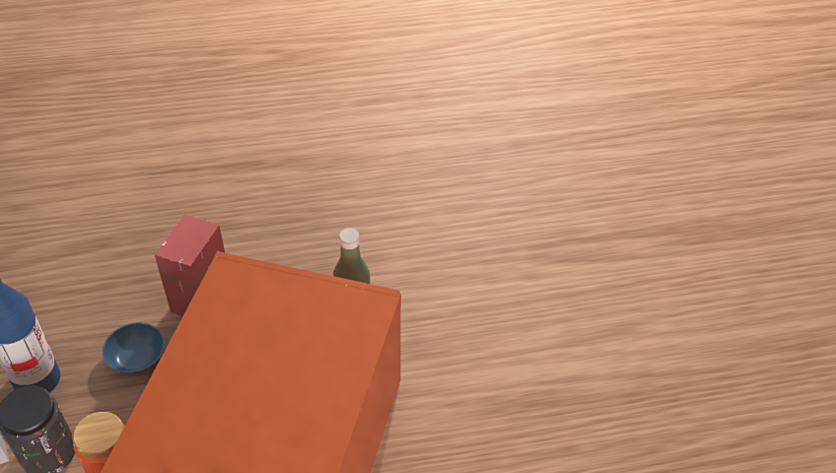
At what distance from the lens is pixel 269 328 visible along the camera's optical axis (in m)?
1.41

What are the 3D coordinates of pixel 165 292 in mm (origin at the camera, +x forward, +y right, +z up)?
(1674, -429, -95)

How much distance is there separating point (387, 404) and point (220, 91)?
891 mm

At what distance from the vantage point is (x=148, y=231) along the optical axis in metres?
1.84

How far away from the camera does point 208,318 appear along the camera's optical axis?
4.673 ft

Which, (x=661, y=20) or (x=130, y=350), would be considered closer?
(x=130, y=350)

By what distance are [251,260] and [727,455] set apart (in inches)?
31.51

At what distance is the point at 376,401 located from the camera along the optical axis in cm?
143.6

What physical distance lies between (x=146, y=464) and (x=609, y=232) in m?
0.97

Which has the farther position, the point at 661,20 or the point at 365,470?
the point at 661,20

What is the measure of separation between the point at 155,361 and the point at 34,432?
24.4 cm

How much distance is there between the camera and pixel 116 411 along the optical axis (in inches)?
62.34

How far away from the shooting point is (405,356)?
166.3cm

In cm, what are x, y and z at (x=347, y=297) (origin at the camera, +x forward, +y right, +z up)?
(145.5, -10.4, -9.0)

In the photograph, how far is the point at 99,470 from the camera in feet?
4.56

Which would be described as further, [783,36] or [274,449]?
[783,36]

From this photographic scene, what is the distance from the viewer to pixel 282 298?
4.763ft
